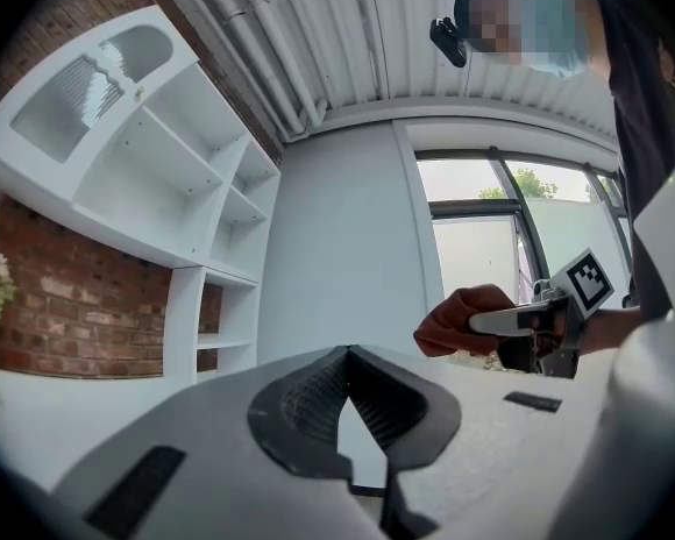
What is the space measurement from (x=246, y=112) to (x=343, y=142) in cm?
84.5

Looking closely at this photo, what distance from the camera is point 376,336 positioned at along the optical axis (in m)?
0.875

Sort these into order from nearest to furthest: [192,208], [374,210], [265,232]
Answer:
[192,208] < [265,232] < [374,210]

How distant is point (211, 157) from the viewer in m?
0.684

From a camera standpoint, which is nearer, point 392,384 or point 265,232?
point 392,384

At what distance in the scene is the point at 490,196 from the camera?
1161 mm

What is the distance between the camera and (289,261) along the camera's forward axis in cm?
114.5

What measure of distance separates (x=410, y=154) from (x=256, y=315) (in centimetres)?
145.2

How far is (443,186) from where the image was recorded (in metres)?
1.303

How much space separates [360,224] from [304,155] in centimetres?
95.1

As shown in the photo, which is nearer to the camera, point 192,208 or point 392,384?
point 392,384

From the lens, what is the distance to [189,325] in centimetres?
45.7

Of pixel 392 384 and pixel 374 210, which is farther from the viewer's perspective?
pixel 374 210

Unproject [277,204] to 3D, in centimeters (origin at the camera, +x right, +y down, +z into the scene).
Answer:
(-48.6, -52.7, 132.5)

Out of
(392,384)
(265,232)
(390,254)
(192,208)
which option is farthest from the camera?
(390,254)

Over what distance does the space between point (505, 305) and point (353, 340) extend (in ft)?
2.649

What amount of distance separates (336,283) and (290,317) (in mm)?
354

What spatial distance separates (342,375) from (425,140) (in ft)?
6.319

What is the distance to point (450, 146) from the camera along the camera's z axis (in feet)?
4.234

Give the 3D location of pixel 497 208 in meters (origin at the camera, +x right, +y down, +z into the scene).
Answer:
(1.253, -0.467, 1.032)

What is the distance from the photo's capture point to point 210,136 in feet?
2.028

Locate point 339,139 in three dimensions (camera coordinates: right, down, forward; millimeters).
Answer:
(8, -1190, 1361)

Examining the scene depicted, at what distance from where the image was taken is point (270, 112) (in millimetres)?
1029
